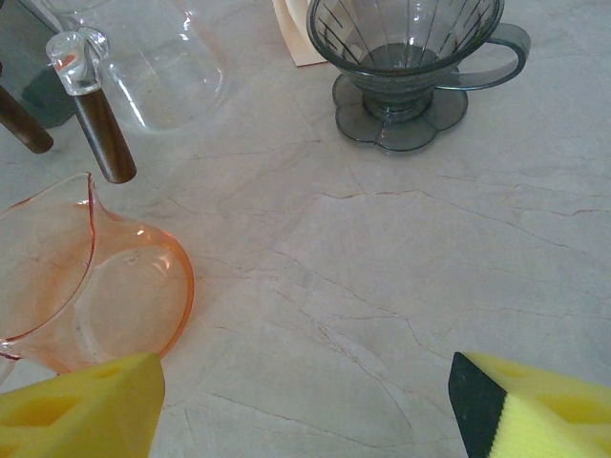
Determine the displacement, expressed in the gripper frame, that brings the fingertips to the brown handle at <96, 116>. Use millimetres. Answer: 129 to the left, 34 up, 170 forward
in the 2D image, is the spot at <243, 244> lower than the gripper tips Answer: no
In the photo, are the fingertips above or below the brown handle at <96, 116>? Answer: below
